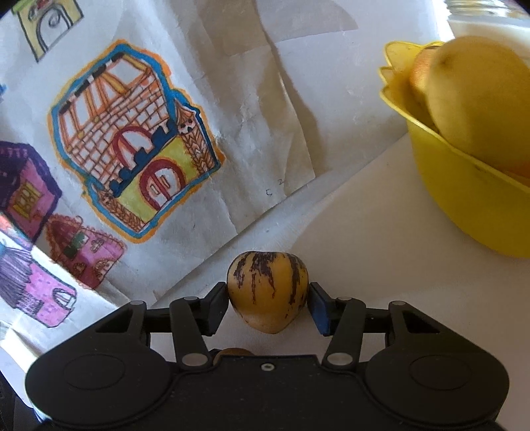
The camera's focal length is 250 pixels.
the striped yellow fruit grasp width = 0.042 m
